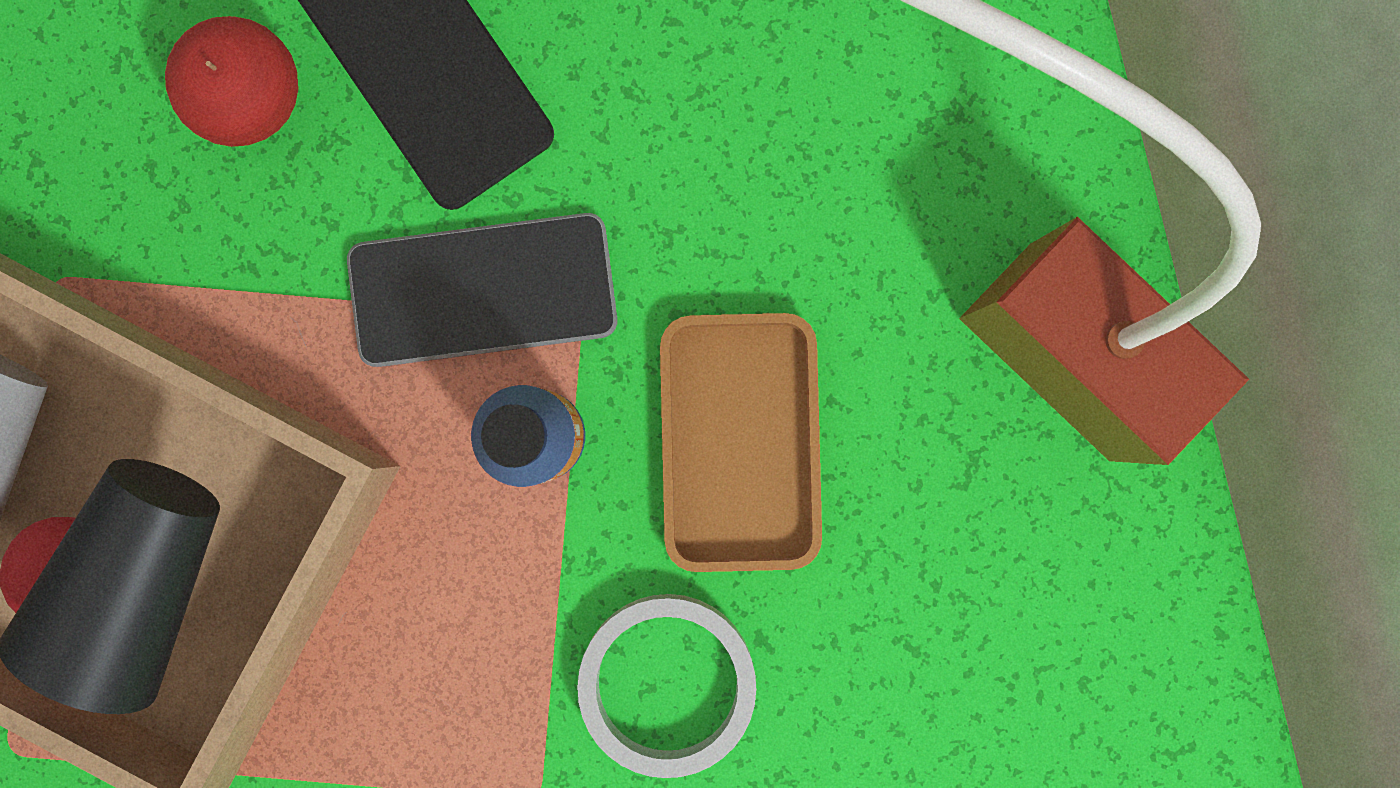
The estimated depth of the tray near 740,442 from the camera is 34in.
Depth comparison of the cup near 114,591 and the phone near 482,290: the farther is the phone.
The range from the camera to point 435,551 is 34in.
